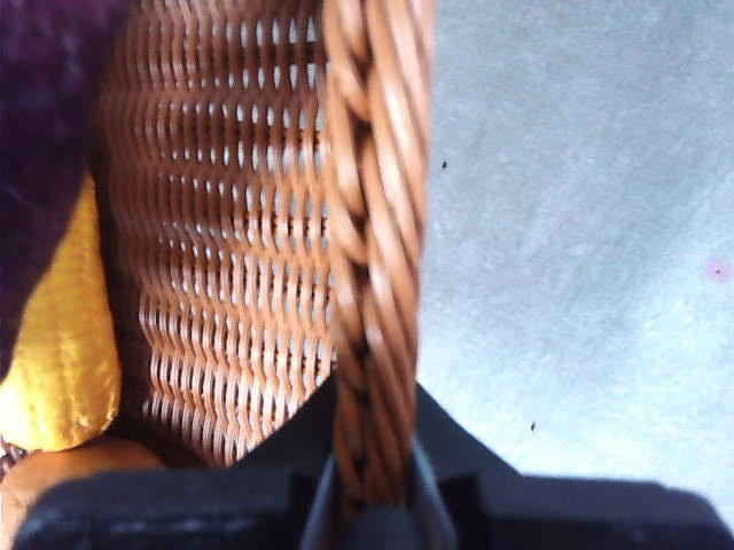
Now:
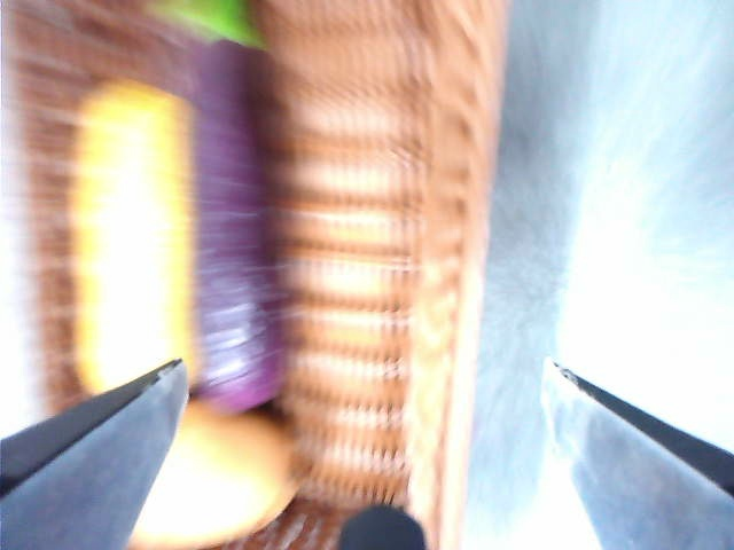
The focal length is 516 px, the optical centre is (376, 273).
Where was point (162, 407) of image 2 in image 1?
moved
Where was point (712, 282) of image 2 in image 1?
out of view
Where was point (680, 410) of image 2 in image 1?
out of view
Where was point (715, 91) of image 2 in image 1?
out of view
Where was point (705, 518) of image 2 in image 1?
on the gripper
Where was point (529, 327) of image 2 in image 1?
out of view
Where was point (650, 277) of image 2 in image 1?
out of view
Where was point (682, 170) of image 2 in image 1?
out of view
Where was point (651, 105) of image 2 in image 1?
out of view
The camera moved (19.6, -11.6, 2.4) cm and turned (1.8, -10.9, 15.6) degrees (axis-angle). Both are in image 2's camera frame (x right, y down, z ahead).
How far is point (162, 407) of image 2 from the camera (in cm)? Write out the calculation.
Match in image 1: it moved, so can't triangulate
Depth ≈ 8.8 cm
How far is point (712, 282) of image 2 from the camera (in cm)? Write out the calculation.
Match in image 1: out of view, so can't triangulate
Depth ≈ 17.3 cm
